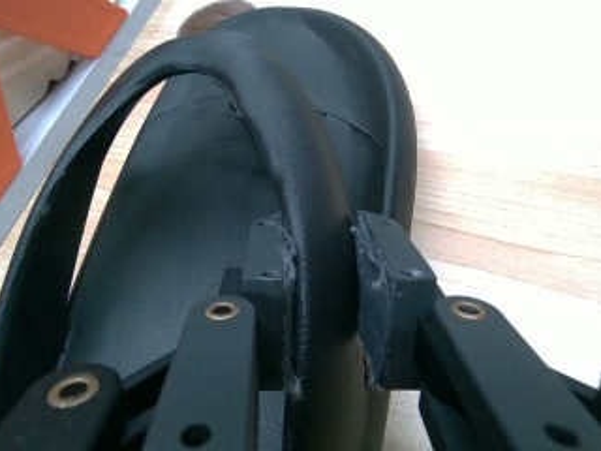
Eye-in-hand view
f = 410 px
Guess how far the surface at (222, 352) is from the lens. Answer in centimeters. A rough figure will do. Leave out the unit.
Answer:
6
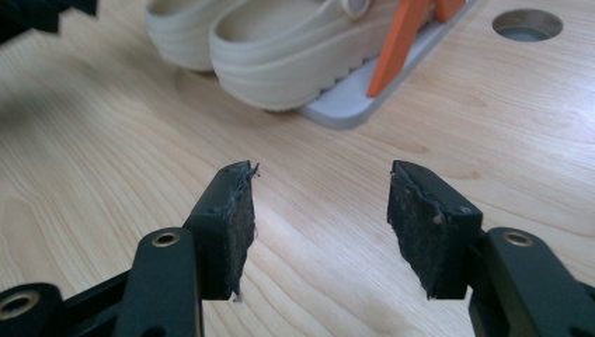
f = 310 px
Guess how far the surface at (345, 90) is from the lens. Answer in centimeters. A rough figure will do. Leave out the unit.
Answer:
23
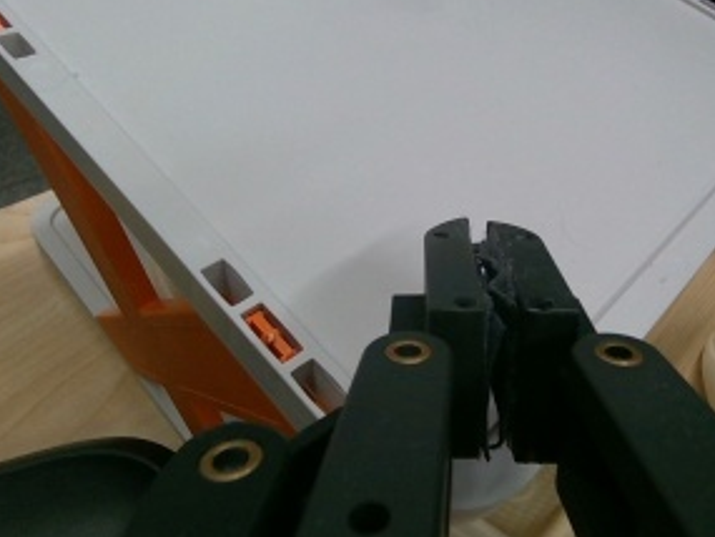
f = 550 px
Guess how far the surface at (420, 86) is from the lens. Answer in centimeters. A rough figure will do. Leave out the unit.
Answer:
15
